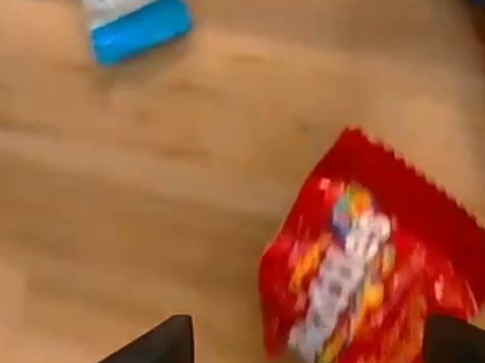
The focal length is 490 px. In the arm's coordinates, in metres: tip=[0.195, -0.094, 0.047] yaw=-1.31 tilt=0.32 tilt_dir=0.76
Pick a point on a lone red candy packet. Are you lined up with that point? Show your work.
Lone red candy packet: pixel (378, 305)
Spot straight below the gripper: (327, 298)
Gap right in the picture ≈ 0.016 m
Gap up in the picture ≈ -0.002 m
Picture right, in the arm's axes = (cos(yaw), sin(yaw)) = (cos(-1.31), sin(-1.31)) = (0.258, -0.966)
Picture up, in the arm's axes = (-sin(yaw), cos(yaw)) = (0.966, 0.258)
Move = gap right * picture right + gap up * picture up = 0.016 * (0.258, -0.966) + (-0.002) * (0.966, 0.258) = (0.002, -0.016) m
Target = tip + move = (0.195, -0.094) + (0.002, -0.016) = (0.197, -0.110) m
Length of the move = sqrt(0.002^2 + (-0.016)^2) = 0.016 m
Lined up (within 0.02 m)? 0.016 < 0.02, so yes
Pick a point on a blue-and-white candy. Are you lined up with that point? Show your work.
Blue-and-white candy: pixel (127, 15)
Spot straight below the gripper: (327, 298)
Gap right in the picture ≈ -0.068 m
Gap up in the picture ≈ 0.093 m
Picture right, in the arm's axes = (cos(yaw), sin(yaw)) = (cos(-1.31), sin(-1.31)) = (0.258, -0.966)
Picture up, in the arm's axes = (-sin(yaw), cos(yaw)) = (0.966, 0.258)
Move = gap right * picture right + gap up * picture up = -0.068 * (0.258, -0.966) + 0.093 * (0.966, 0.258) = (0.072, 0.090) m
Target = tip + move = (0.195, -0.094) + (0.072, 0.090) = (0.267, -0.004) m
Length of the move = sqrt(0.072^2 + 0.090^2) = 0.115 m
Lined up (within 0.02 m)? 0.115 >= 0.02, so no
